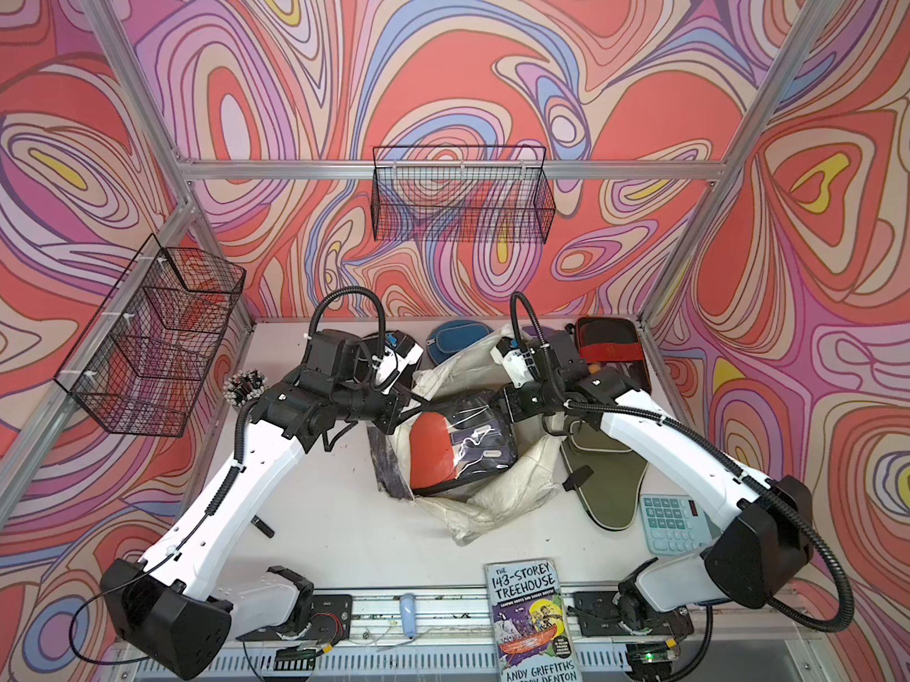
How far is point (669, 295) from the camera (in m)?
1.162
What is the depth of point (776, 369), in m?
0.796
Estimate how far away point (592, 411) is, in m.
0.564
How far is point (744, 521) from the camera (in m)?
0.415
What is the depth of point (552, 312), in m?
1.249
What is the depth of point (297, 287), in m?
1.176
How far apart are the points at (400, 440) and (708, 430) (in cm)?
80.0
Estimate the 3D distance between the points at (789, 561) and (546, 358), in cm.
34.6
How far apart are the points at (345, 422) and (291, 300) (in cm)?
72.1
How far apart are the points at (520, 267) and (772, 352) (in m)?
0.579
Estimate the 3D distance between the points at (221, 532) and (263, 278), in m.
0.869
